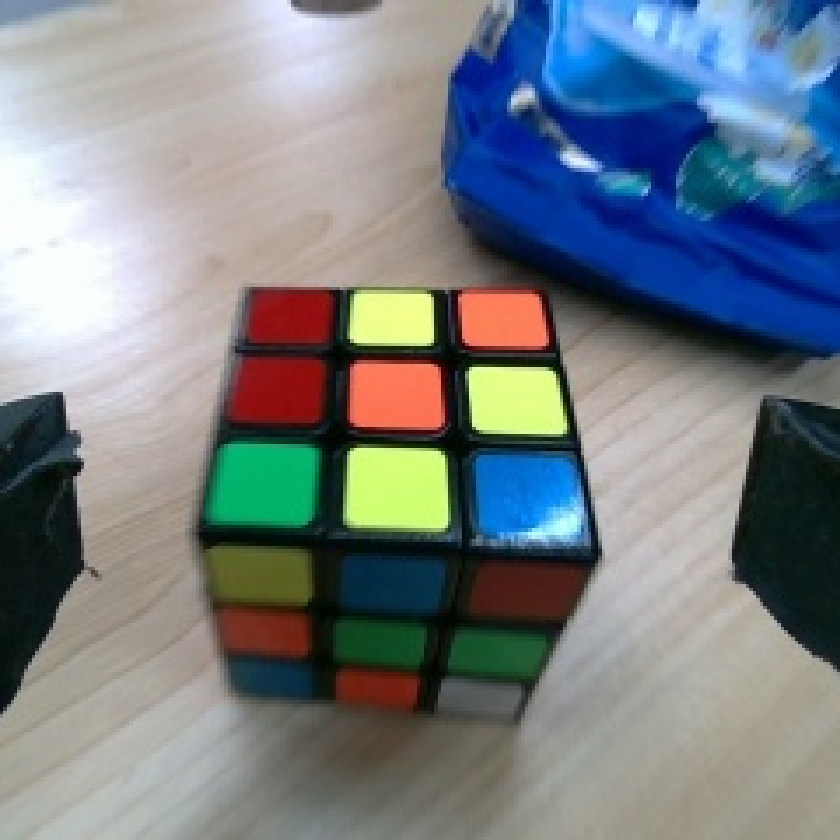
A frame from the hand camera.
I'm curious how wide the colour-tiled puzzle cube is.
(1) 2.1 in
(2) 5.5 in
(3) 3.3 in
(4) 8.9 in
(1)
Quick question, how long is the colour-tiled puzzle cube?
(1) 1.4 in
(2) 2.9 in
(2)
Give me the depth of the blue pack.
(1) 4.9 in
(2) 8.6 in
(2)
